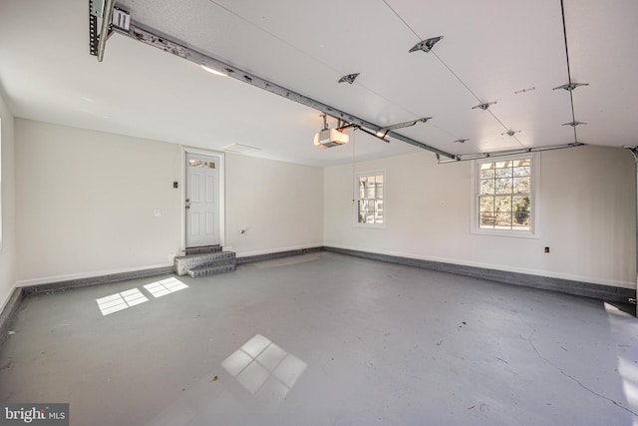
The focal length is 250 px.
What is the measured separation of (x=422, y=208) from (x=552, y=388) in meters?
4.20

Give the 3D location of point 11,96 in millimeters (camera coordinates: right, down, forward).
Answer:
(-3525, -1337, 2896)

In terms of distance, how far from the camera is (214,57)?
1.89 m

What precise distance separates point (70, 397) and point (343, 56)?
3.06 m

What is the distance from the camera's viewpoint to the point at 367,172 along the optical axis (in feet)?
22.3

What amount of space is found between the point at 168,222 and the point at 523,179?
6739 mm

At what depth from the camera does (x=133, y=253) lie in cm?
462

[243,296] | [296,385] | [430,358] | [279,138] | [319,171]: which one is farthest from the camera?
[319,171]

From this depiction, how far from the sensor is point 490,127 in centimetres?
322

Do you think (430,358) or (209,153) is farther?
(209,153)

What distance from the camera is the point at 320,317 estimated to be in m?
3.08

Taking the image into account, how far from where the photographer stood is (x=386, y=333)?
270 cm

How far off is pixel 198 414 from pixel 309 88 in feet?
8.61

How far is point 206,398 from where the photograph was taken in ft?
5.74

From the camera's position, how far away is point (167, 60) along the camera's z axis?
6.88ft

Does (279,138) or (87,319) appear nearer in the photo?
(87,319)

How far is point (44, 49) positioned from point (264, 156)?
4.32 metres

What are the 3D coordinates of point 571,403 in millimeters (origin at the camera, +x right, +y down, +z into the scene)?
(1743, 1313, 1743)

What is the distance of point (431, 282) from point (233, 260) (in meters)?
3.99

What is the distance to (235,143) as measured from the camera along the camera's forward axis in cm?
493

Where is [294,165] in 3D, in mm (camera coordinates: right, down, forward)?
(-698, -1368, 7227)

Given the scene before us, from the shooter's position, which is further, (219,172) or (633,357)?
(219,172)

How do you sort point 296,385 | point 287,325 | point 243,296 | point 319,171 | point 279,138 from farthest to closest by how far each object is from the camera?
point 319,171
point 279,138
point 243,296
point 287,325
point 296,385
